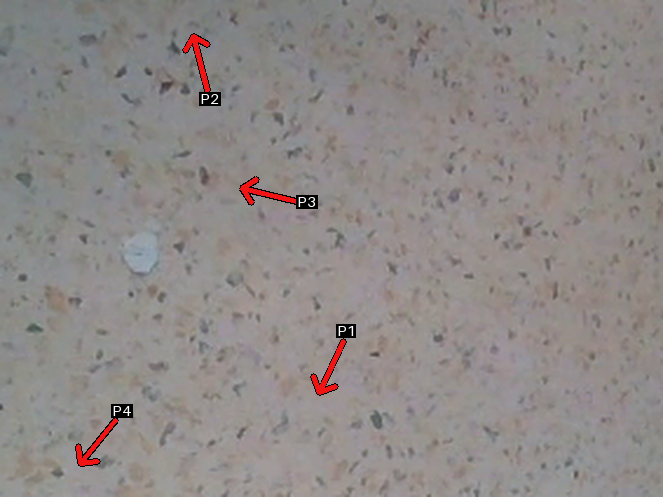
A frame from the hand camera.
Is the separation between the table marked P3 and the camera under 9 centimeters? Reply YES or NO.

NO

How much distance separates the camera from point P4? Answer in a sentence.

The camera depth at point P4 is 17.4 centimeters.

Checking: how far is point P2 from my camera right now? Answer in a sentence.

The distance from the camera to point P2 is 18.1 centimeters.

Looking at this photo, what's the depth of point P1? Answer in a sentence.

By my estimate, point P1 is 20.6 centimeters from the camera.

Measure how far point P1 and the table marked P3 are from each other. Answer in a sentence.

A straight line from point P1 to the table marked P3 would be 5.0 centimeters long.

